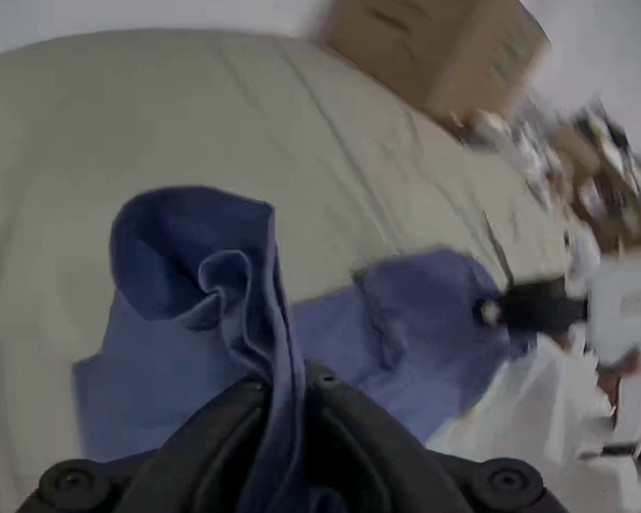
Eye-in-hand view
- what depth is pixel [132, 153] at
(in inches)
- 13.1 in.
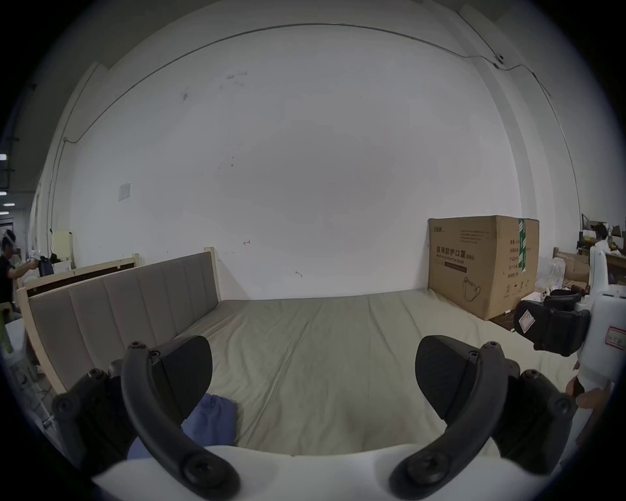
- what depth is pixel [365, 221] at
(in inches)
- 45.3 in.
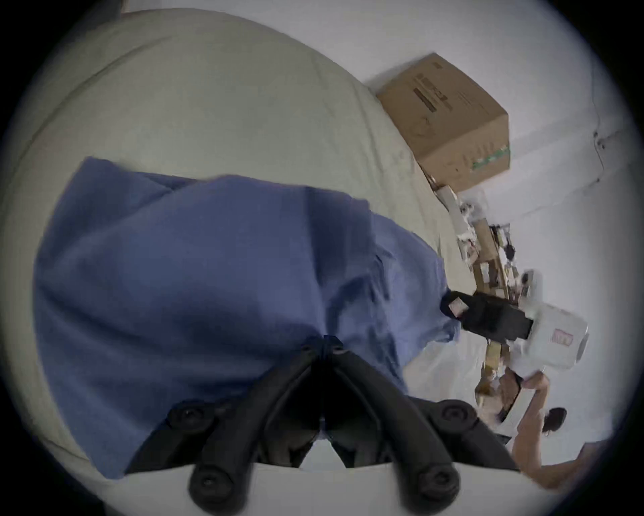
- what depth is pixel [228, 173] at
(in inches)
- 4.9 in.
